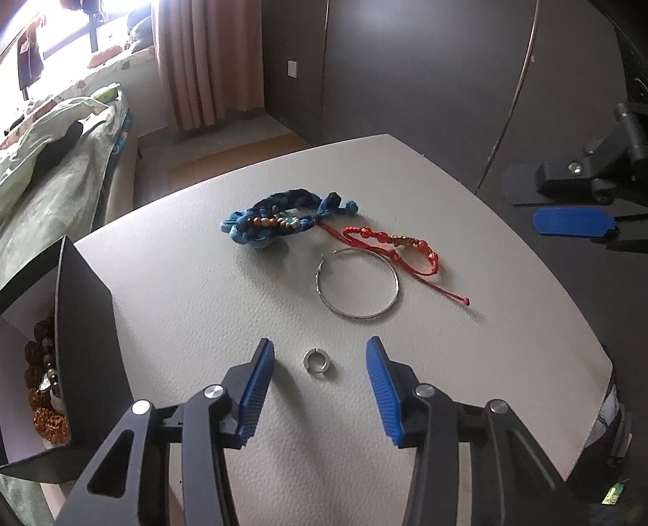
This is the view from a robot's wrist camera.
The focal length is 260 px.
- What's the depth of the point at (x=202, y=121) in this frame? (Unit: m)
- About 1.231 m.
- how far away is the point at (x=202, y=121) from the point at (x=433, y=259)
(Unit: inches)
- That's roughly 61.8 in.
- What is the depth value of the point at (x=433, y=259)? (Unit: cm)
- Approximately 16.4 cm.
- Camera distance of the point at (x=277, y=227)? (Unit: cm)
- Depth: 15.3 cm.
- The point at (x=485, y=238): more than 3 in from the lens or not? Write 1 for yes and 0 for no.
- 1
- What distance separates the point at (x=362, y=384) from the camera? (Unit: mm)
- Approximately 117 mm.
